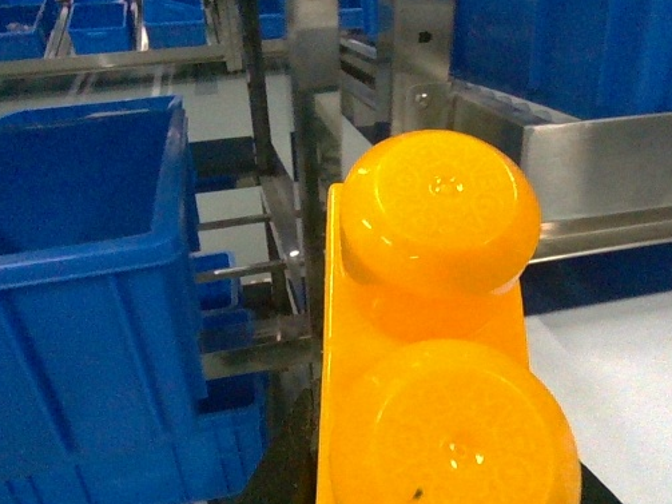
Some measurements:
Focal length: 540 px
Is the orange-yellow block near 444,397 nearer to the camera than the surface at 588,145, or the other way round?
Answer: the orange-yellow block near 444,397
